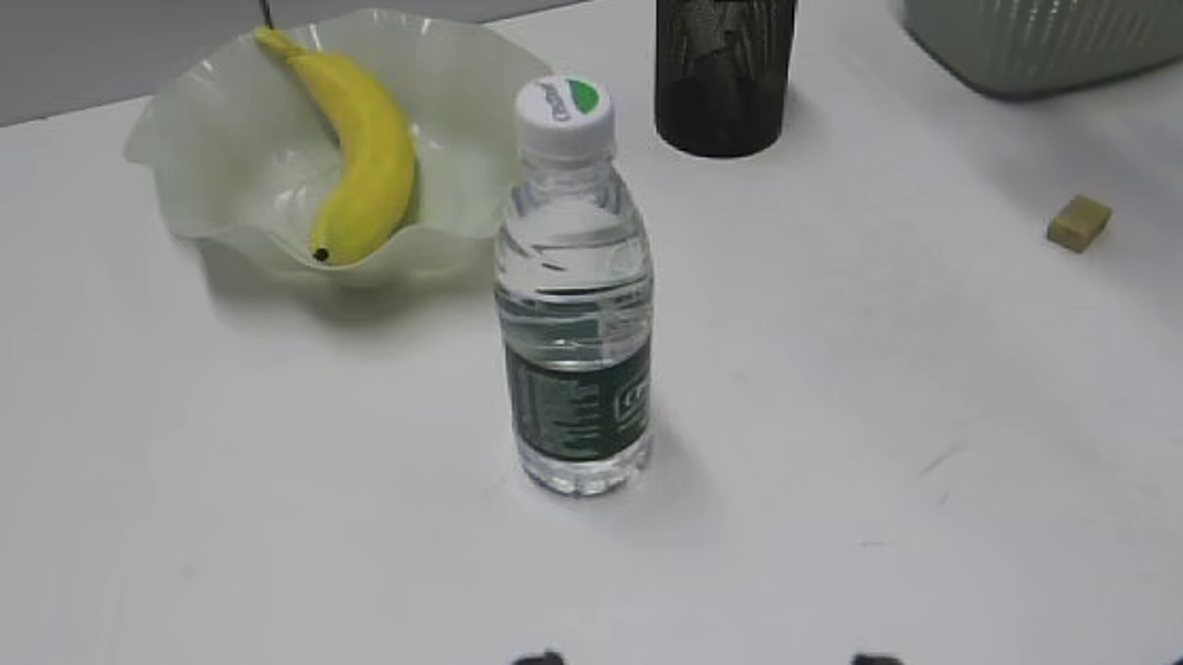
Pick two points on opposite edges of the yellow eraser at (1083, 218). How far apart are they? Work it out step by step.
Physical span ≈ 3.2 cm
Endpoints: (1060, 245), (1098, 202)
Span in pixels = √((1098 - 1060)² + (245 - 202)²) = 57 px
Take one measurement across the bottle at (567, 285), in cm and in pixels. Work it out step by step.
Physical span ≈ 5.4 cm
Endpoints: (498, 285), (650, 285)
Span in pixels = 650 - 498 = 152 px
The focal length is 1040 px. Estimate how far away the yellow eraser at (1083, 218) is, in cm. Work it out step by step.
Depth = focal length · physical span / span in pixels = 1040 · 3.2 / 57 = 58.4 cm
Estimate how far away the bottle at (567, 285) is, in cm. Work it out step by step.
Depth = focal length · physical span / span in pixels = 1040 · 5.4 / 152 = 36.9 cm
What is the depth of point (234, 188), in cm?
55.6
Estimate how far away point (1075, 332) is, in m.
0.52
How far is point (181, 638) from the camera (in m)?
0.39
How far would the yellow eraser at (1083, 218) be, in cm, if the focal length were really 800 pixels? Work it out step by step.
Depth = focal length · physical span / span in pixels = 800 · 3.2 / 57 = 44.9 cm
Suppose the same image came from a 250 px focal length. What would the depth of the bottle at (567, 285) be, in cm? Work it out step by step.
Depth = focal length · physical span / span in pixels = 250 · 5.4 / 152 = 8.9 cm
